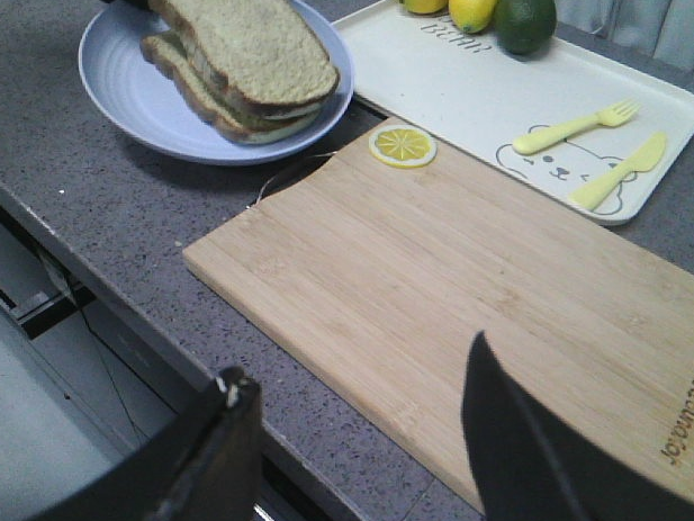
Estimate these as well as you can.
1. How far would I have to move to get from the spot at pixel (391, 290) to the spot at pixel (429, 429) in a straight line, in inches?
3.8 inches.
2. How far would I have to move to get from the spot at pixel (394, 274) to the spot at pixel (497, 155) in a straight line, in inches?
7.5 inches.
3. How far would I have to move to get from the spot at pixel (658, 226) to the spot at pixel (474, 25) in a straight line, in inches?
12.6 inches.
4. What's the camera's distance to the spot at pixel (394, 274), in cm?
37.5 centimeters.
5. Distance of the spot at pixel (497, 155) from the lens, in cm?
49.8 centimeters.
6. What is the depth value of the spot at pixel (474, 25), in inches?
25.1 inches.
